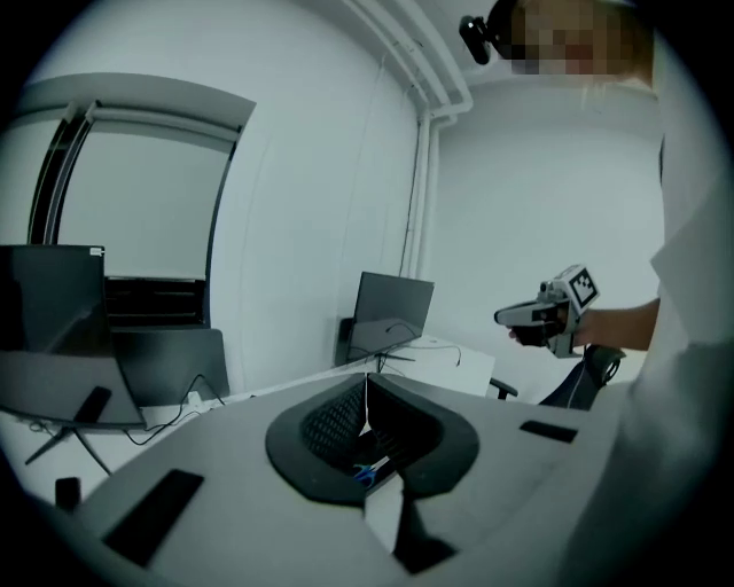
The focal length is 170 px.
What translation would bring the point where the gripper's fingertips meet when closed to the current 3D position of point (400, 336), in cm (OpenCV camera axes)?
(17.4, 19.0, 78.2)

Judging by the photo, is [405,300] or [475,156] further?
[475,156]

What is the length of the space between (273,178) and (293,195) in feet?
0.321

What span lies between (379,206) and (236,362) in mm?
1028

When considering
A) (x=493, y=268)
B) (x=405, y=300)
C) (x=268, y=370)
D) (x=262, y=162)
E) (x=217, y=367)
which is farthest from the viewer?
(x=493, y=268)

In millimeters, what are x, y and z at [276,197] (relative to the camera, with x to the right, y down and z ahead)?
(-326, -340, 548)

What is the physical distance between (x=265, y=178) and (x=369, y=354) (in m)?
0.810

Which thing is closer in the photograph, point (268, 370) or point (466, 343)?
point (268, 370)

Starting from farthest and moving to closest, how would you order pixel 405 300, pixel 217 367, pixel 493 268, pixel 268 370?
pixel 493 268 → pixel 405 300 → pixel 268 370 → pixel 217 367

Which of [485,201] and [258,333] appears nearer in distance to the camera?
[258,333]

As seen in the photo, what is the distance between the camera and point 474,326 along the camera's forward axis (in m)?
1.218

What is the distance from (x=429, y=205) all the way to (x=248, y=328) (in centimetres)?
144.4

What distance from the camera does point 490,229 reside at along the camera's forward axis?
1.126m

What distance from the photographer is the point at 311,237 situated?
68.6 cm

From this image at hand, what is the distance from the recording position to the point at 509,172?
38.90 inches

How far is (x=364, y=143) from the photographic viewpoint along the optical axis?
0.793 metres

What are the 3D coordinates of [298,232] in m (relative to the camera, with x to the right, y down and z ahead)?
(-0.266, -0.231, 0.638)

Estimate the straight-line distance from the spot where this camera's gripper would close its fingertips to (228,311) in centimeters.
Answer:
57.4

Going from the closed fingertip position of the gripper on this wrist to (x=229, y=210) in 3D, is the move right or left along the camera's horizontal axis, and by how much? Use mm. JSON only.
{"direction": "left", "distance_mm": 424}

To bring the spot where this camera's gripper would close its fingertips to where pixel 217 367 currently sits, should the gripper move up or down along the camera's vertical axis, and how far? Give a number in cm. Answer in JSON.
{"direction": "down", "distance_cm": 17.5}

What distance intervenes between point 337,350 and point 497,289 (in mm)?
1197

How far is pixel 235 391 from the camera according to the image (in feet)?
1.618

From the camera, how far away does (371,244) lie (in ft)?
3.163

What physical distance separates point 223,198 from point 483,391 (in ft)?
4.202

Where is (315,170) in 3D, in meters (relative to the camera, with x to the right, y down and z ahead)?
(-0.214, -0.514, 0.635)

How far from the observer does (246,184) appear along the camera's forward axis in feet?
1.425

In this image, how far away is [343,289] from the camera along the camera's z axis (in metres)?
0.864
